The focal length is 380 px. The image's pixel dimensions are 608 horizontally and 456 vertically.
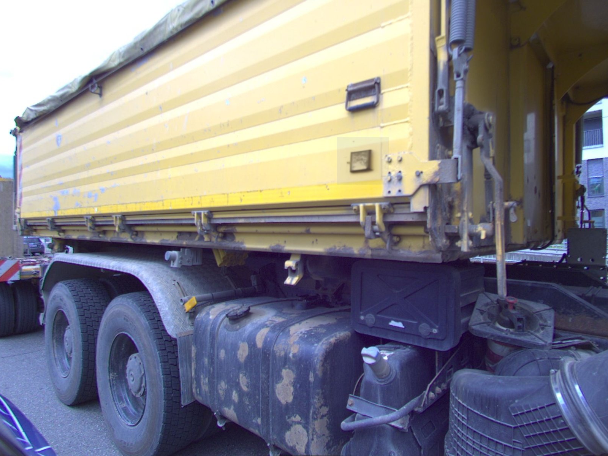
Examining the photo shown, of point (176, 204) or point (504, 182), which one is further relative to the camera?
point (176, 204)

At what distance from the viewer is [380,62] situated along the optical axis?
118 cm

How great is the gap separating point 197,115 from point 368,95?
74 cm

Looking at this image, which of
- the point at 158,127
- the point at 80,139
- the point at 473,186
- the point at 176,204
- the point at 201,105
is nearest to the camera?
the point at 473,186

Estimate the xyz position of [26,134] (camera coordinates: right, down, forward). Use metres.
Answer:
(-2.80, -0.92, 3.88)

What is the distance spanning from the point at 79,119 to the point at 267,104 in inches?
78.6

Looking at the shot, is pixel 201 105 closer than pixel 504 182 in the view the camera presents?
No

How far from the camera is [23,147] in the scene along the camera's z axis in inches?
158

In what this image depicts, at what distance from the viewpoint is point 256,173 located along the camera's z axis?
1.90 m

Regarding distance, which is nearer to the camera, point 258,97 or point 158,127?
point 258,97

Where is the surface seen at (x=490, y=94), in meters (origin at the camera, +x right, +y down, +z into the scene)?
(0.63, -0.44, 1.26)

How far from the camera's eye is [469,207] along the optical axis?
100cm

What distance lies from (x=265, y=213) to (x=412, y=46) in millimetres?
791

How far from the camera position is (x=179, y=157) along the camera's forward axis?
1678 mm

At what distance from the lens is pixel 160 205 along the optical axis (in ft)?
6.88

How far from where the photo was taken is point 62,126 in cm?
313

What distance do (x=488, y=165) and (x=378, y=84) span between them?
0.45 metres

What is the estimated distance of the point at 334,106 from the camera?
134 centimetres

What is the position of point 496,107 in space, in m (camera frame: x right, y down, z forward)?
(0.64, -0.39, 1.23)

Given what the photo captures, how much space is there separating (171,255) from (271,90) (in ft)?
5.71

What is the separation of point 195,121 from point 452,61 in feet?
3.53

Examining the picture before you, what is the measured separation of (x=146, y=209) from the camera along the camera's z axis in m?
2.39

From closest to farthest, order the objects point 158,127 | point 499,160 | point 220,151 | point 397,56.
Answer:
point 397,56, point 499,160, point 158,127, point 220,151
